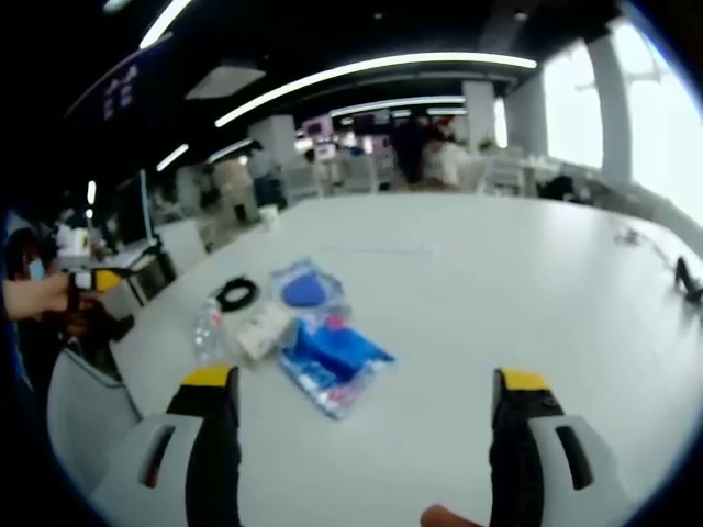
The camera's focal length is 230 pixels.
**Question:** From the spot at pixel column 486, row 130, how far is the spot at pixel column 339, row 268? Measure in metres. A rough figure will do. Reply in plain English.
**Answer:** About 5.4 metres apart.

**Question:** Compare the spot at pixel column 354, row 436 with the spot at pixel column 339, row 268: which one is closer to the camera? Reply in plain English.
**Answer:** The spot at pixel column 354, row 436, I think.

**Question:** How far is the spot at pixel column 482, row 119 from me, looking through this camera? Measure in metres. A rough figure will do. Reply in plain English.
**Answer:** 3.9 metres, roughly.

**Question:** Length of the straight line joining the spot at pixel column 276, row 116 and the spot at pixel column 356, row 88? Measure in metres. A rough figure will do. Reply in plain English.
**Answer:** It comes to 2.2 metres.

